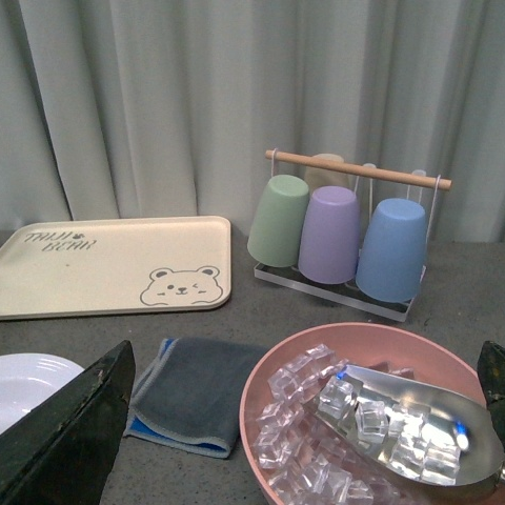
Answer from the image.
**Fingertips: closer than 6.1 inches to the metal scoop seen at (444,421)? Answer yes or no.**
No.

